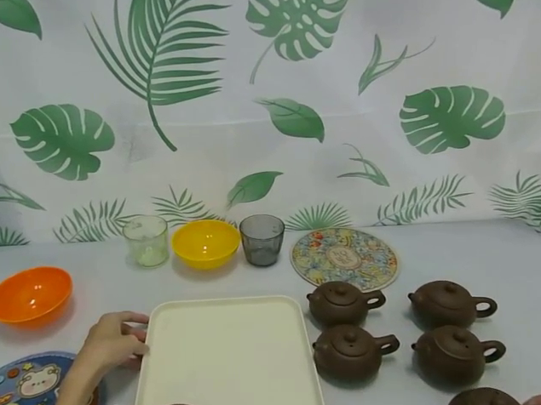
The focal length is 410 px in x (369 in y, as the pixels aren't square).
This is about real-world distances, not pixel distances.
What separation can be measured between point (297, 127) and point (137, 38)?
25.7cm

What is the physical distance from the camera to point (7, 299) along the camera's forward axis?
22.35 inches

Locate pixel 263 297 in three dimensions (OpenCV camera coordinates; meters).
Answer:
(-0.010, 0.158, 0.612)

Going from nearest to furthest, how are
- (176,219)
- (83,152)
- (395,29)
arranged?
(395,29), (83,152), (176,219)

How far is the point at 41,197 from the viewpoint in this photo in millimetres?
666

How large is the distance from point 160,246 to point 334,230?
318 mm

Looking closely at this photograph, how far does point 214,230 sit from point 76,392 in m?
0.345

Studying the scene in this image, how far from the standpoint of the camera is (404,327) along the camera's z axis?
58.0cm

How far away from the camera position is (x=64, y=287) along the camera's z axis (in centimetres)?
58.5

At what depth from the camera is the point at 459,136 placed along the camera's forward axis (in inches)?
25.83

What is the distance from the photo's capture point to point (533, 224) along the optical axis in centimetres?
78.0

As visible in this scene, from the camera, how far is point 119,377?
0.503m

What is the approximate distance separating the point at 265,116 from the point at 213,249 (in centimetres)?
25.4

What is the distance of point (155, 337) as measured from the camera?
540 mm

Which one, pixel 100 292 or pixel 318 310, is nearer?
pixel 318 310

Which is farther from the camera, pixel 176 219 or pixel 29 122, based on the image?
pixel 176 219

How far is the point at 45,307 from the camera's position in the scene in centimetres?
57.2

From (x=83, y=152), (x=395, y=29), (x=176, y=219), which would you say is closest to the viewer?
(x=395, y=29)

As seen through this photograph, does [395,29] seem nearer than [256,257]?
Yes

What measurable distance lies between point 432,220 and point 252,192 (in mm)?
352

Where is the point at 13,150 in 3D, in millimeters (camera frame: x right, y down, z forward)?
(-391, -88, 599)

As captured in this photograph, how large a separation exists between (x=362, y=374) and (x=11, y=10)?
642mm

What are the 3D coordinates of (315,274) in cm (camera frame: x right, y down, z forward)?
(7.1, 12.9, 66.8)
